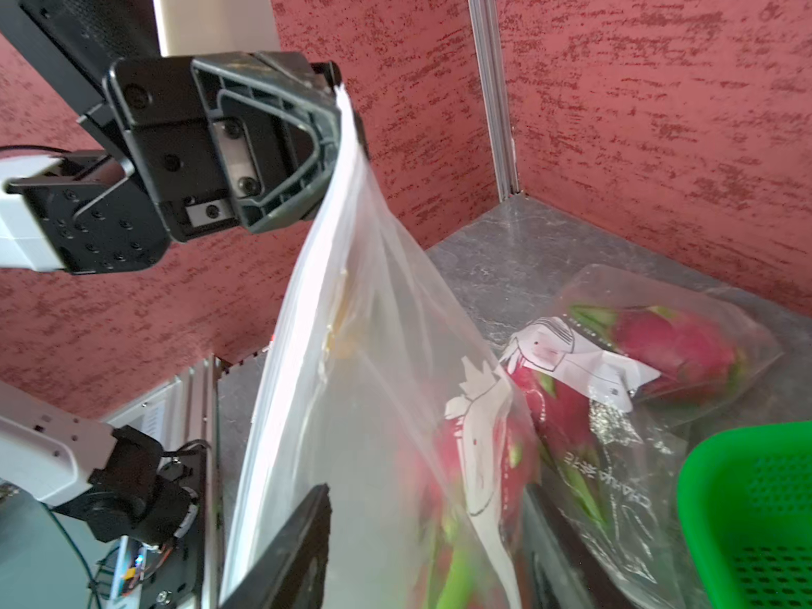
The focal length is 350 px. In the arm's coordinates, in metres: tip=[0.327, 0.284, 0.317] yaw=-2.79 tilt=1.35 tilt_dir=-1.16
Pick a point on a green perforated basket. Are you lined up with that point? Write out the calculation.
Green perforated basket: at (798, 488)
Going straight down, the gripper lands: below the picture
Error right in the picture ~ 0.228 m
Error up in the picture ~ 0.086 m
Picture right, in the arm's axes = (cos(yaw), sin(yaw)) = (cos(-2.79), sin(-2.79)) = (-0.939, -0.344)
Picture up, in the arm's axes = (-sin(yaw), cos(yaw)) = (0.344, -0.939)
Move = error right * picture right + error up * picture up = 0.228 * (-0.939, -0.344) + 0.086 * (0.344, -0.939) = (-0.185, -0.159) m
New position = tip + move = (0.327, 0.284) + (-0.185, -0.159) = (0.142, 0.125) m
Length of the move = sqrt((-0.185)**2 + (-0.159)**2) = 0.244 m
Lined up (within 0.02 m)? 0.244 >= 0.02, so no
